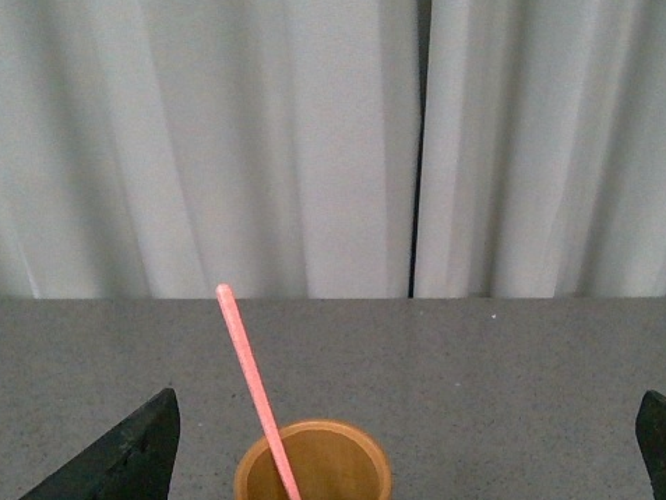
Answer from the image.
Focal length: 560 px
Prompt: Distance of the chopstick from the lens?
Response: Its depth is about 29.9 cm.

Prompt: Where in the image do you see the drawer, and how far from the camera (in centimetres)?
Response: I don't see any drawer in this image.

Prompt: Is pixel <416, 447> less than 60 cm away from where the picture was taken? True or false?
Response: True

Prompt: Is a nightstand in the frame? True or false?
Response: False

